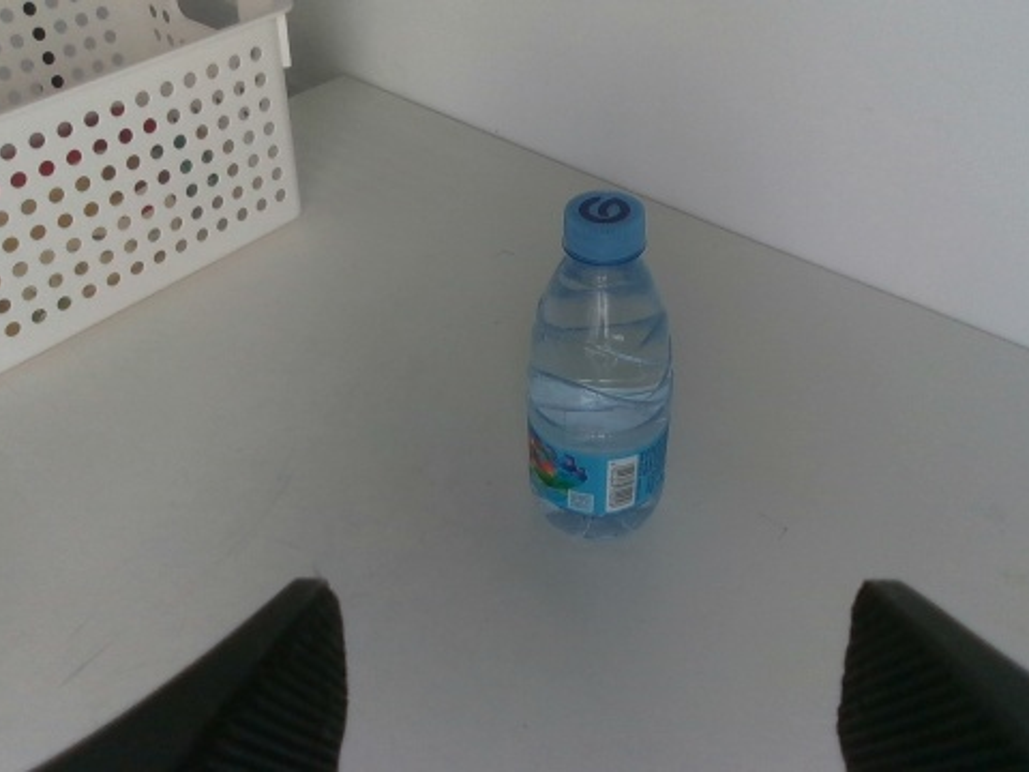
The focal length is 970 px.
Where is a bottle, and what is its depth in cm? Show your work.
Location: (603, 374)
Edges: (530, 363), (672, 363)
Apparent span = 672 - 530 = 142 px
Real span ≈ 5.9 cm
Depth = focal length * real span / apparent span = 970 * 5.9 / 142 = 40.3 cm
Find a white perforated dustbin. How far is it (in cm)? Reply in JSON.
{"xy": [80, 196], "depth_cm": 52.9}
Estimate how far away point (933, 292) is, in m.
0.584
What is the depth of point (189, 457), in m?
0.508
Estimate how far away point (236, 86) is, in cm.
58.1
